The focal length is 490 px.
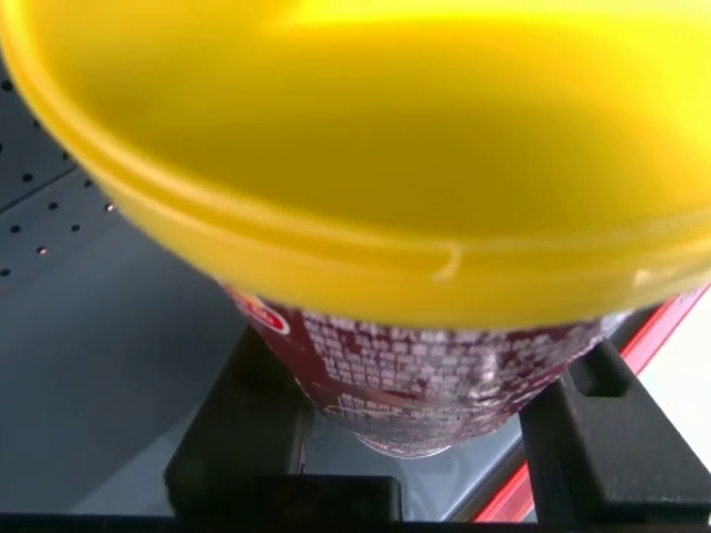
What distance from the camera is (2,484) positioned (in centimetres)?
24.9

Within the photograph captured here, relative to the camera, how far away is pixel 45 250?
312mm

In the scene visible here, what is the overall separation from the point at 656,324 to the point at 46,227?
0.385 m

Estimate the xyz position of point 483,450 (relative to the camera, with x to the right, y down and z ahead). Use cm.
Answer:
(6.7, 9.7, 25.0)

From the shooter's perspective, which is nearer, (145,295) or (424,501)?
(424,501)

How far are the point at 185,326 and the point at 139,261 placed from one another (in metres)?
0.060

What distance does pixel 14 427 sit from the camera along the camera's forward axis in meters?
0.264

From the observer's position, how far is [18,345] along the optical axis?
288 mm

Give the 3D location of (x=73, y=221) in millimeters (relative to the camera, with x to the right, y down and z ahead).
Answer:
(-183, -29, 319)

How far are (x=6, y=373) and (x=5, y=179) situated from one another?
11.0cm

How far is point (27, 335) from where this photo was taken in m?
0.291

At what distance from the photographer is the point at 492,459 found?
24.9 centimetres

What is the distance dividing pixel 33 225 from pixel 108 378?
109 millimetres

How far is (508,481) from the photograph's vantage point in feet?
0.798

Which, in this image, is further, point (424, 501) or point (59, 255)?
point (59, 255)

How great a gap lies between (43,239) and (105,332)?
0.076 m

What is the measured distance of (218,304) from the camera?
30.0 centimetres

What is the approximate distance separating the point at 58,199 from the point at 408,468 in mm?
263

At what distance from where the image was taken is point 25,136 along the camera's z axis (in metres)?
0.270

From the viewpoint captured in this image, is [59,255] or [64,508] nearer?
[64,508]

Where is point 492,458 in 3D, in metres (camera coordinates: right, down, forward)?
(0.072, 0.100, 0.249)
